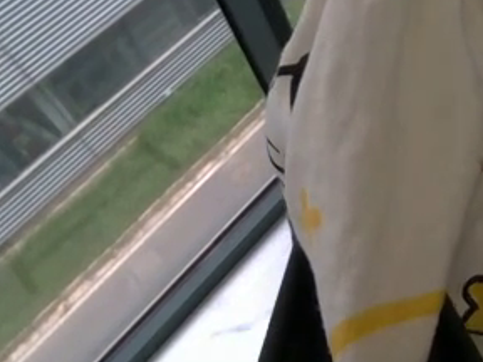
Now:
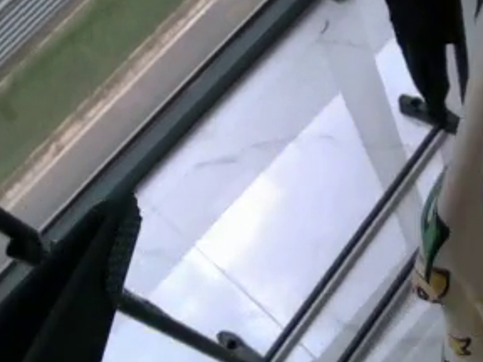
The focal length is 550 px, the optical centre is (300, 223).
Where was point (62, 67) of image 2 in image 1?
[74, 230]
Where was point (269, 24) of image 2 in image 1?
[269, 183]
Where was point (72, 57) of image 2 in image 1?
[84, 220]
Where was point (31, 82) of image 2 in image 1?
[43, 245]
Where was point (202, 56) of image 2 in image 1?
[206, 213]
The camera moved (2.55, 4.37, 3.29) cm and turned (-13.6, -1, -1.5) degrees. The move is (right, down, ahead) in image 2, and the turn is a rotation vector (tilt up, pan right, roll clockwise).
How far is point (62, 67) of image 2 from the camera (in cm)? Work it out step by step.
In image 1: (74, 230)
Lens distortion: small
With the camera's turn undone = (74, 230) rotated by (13.6, 1, 1.5) degrees = (81, 92)
Shift in y = 92 - 67 = 25 px
Pixels from centre = 92 - 223 = -131 px
Depth = (focal length * move down - pixels from centre * move ahead) / shift = (550 * 4.37 - (-131) * 3.29) / 25 = (2403.5 - (-430.99)) / 25 = 2834.49 / 25 = 113.4 cm
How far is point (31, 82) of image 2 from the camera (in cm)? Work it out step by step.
In image 1: (43, 245)
Lens distortion: small
With the camera's turn undone = (43, 245) rotated by (13.6, 1, 1.5) degrees = (51, 107)
Shift in y = 107 - 82 = 25 px
Pixels from centre = 107 - 223 = -116 px
Depth = (focal length * move down - pixels from centre * move ahead) / shift = (550 * 4.37 - (-116) * 3.29) / 25 = (2403.5 - (-381.64)) / 25 = 2785.14 / 25 = 111.4 cm
